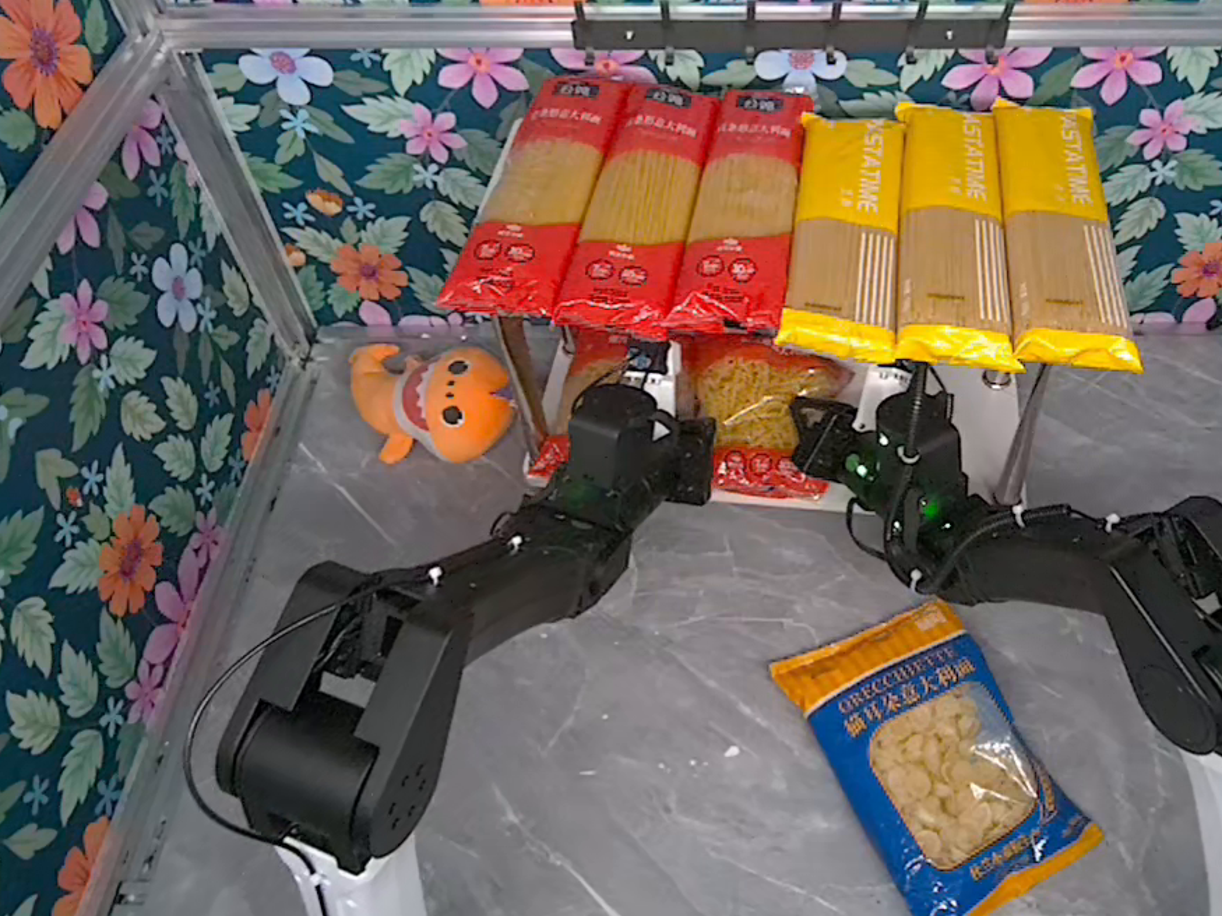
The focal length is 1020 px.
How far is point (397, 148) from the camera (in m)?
1.07
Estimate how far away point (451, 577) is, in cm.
58.5
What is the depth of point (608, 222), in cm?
79.4
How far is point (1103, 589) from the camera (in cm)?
59.7
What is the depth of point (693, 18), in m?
0.94
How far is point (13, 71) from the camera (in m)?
0.80
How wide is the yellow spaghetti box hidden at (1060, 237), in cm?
8.2
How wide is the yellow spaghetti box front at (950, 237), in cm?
8.5
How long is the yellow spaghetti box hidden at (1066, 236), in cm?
29.0
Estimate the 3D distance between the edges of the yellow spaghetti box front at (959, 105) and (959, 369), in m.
0.28
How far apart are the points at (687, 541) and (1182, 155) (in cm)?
65.9
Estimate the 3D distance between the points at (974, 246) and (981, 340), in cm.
9.2
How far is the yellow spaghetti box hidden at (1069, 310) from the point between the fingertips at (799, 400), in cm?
33.5
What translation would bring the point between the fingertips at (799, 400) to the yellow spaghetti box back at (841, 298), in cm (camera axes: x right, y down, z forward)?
1.4, -6.7, -26.4
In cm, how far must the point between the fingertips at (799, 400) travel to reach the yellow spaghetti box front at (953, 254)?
27.9
